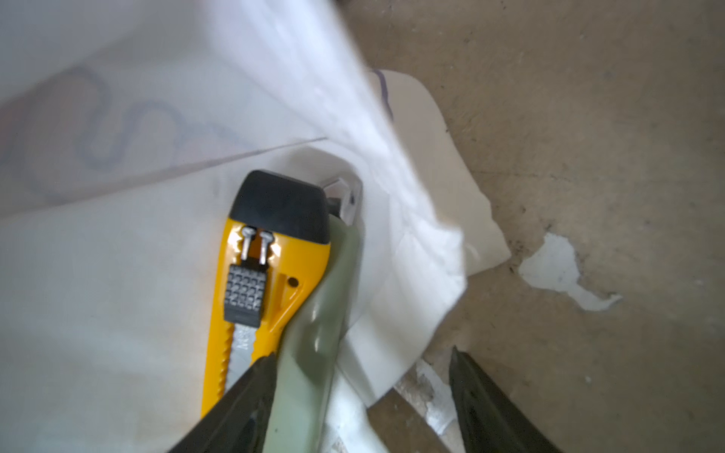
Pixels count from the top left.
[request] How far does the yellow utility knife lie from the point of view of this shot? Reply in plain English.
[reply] In this image, the depth of the yellow utility knife is roughly 9.4 cm.
